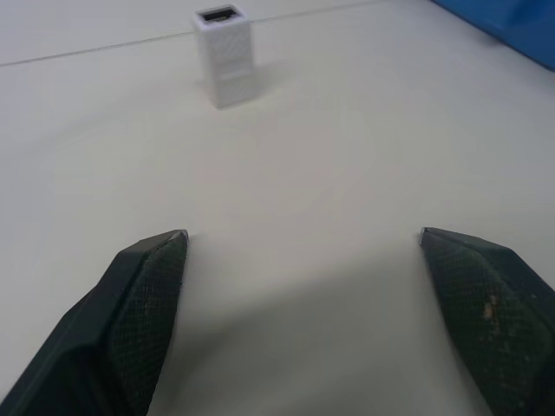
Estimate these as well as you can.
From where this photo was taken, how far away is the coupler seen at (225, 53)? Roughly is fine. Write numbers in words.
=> one hundred twenty-nine millimetres
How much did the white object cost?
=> Can't tell from the photo.
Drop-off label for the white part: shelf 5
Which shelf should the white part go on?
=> Shelf 5
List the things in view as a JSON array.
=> ["small white block-shaped object with a dark opening", "white surface", "blue object", "two dark gripper fingers"]
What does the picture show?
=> A small white block-shaped object with a dark opening on top stands on a white surface, with two dark gripper fingers in front and part of a blue object in the top right corner.
